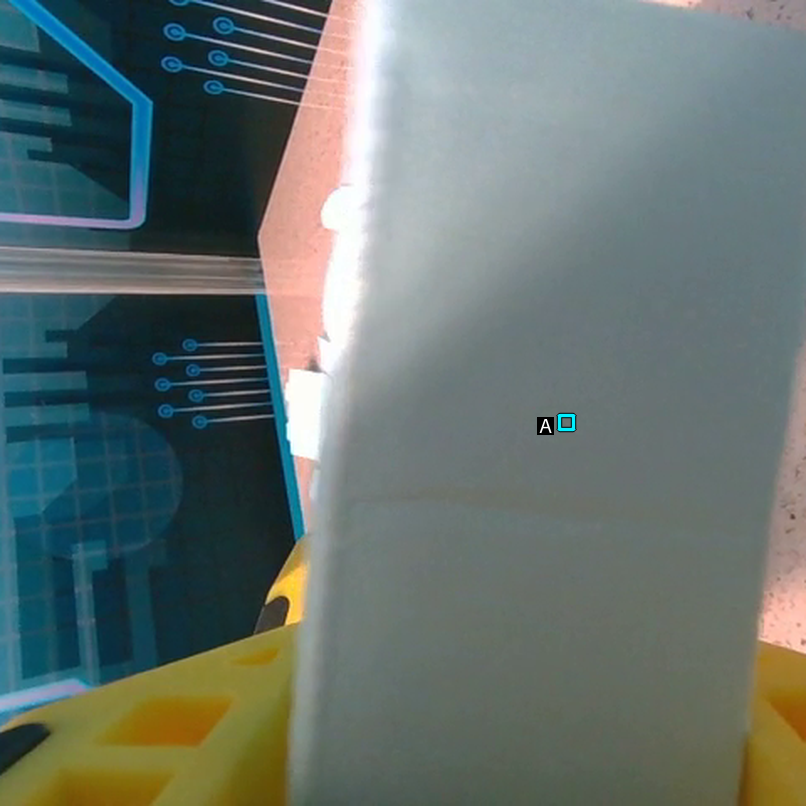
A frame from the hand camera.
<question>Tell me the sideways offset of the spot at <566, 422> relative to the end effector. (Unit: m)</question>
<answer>0.006 to the right</answer>
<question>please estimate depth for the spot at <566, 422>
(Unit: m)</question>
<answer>0.058</answer>
